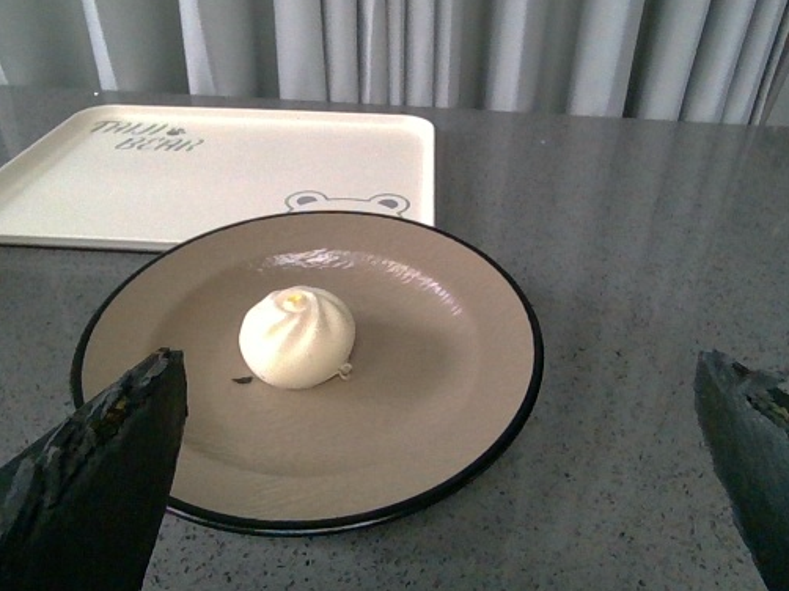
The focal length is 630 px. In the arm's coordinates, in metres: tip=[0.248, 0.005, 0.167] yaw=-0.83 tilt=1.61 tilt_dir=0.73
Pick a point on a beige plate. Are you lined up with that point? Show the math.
Beige plate: at (455, 346)
Spot straight below the gripper: below the image
Gap right in the image ≈ 0.029 m
Gap up in the image ≈ 0.182 m
Image right, in the arm's axes = (cos(yaw), sin(yaw)) = (cos(-0.83), sin(-0.83)) = (0.675, -0.738)
Image up, in the arm's axes = (-sin(yaw), cos(yaw)) = (0.738, 0.675)
Move = gap right · image right + gap up · image up = 0.029 · (0.675, -0.738) + 0.182 · (0.738, 0.675) = (0.154, 0.101) m
Goal = tip + move = (0.248, 0.005) + (0.154, 0.101) = (0.402, 0.106) m
Distance to move = √(0.154² + 0.101²) = 0.184 m
Lined up (within 0.02 m)? 0.184 ≥ 0.02, so no
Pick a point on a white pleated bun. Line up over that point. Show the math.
White pleated bun: at (297, 337)
Spot straight below the gripper: below the image
Gap right in the image ≈ -0.048 m
Gap up in the image ≈ 0.161 m
Image right, in the arm's axes = (cos(yaw), sin(yaw)) = (cos(-0.83), sin(-0.83)) = (0.675, -0.738)
Image up, in the arm's axes = (-sin(yaw), cos(yaw)) = (0.738, 0.675)
Move = gap right · image right + gap up · image up = -0.048 · (0.675, -0.738) + 0.161 · (0.738, 0.675) = (0.086, 0.144) m
Goal = tip + move = (0.248, 0.005) + (0.086, 0.144) = (0.334, 0.149) m
Distance to move = √(0.086² + 0.144²) = 0.168 m
Already lined up (within 0.02 m)? 0.168 ≥ 0.02, so no
